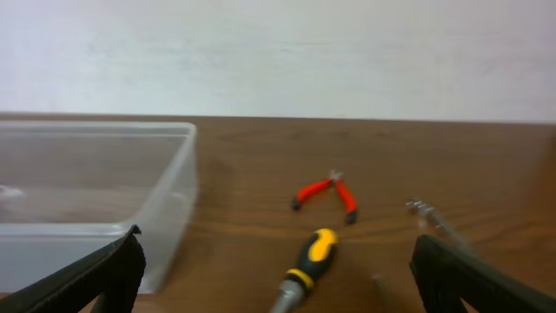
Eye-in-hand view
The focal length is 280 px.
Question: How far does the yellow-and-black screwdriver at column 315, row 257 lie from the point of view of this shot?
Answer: Roughly 26.8 centimetres

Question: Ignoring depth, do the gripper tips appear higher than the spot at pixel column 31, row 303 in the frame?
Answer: Yes

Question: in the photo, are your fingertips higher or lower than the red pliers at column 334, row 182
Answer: Lower

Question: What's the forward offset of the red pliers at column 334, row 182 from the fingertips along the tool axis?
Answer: Roughly 28.4 centimetres

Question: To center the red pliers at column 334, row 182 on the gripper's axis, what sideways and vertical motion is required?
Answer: 8.4 centimetres to the right, then 13.4 centimetres down

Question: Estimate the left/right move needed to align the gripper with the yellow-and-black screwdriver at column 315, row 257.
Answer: 3.8 centimetres to the right

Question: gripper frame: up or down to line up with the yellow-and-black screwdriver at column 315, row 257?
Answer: Down

